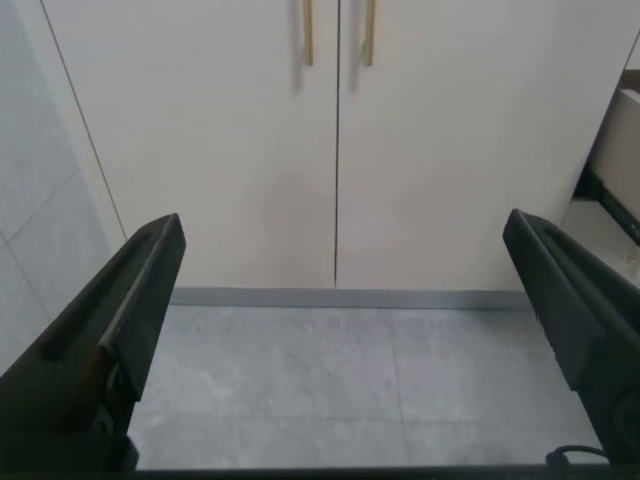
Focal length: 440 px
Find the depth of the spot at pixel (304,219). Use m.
The depth is 0.814 m.
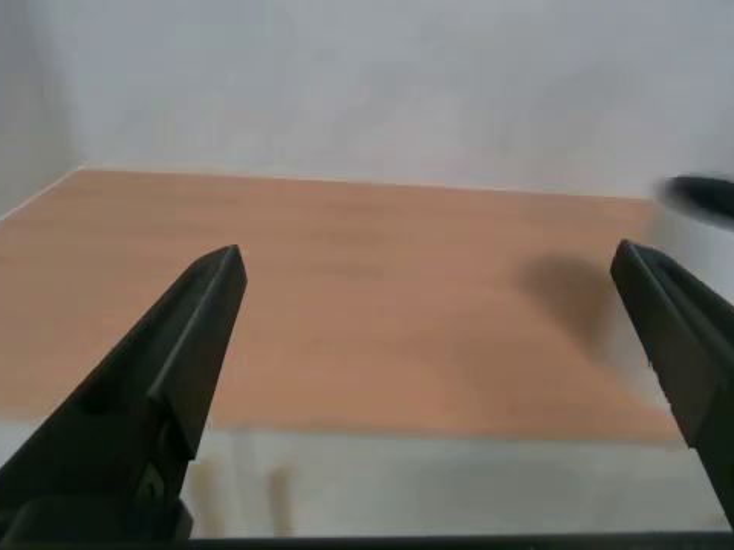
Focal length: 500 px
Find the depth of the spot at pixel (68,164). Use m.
The depth is 0.905 m.
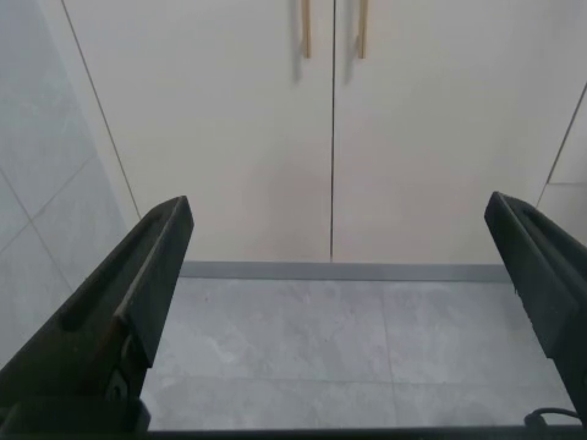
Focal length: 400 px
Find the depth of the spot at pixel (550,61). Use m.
The depth is 0.602 m.
